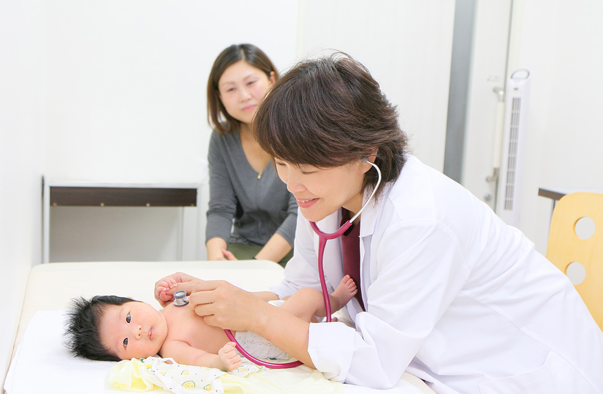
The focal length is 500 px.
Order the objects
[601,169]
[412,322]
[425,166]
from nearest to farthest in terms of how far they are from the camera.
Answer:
[412,322] → [425,166] → [601,169]

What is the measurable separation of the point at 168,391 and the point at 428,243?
20.2 inches

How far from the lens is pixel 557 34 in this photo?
123 inches

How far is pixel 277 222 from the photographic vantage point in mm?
2273

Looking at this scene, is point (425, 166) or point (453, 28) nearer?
point (425, 166)

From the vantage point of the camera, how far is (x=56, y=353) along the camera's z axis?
990 millimetres

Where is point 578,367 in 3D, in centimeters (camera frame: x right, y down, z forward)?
(51, 32, 92)

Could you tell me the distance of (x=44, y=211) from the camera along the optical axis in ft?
8.37

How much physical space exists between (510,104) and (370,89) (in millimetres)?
2363

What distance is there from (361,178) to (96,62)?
2.54 metres

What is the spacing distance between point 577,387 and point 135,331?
86 cm

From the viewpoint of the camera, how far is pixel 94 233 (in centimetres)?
316

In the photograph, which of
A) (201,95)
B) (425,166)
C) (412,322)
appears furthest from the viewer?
(201,95)

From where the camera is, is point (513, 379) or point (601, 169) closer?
point (513, 379)

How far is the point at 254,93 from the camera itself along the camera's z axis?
2078 mm

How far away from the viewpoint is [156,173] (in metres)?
3.15

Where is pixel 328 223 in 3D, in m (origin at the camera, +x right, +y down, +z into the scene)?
(0.06, 0.06, 1.14)

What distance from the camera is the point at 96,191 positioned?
2648 millimetres

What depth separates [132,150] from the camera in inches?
122

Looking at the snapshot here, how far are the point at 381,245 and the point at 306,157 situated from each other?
21cm

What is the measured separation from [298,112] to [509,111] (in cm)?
248

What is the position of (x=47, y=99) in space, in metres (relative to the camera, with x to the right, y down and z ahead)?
(-1.50, -0.58, 2.94)

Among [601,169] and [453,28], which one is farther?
[453,28]
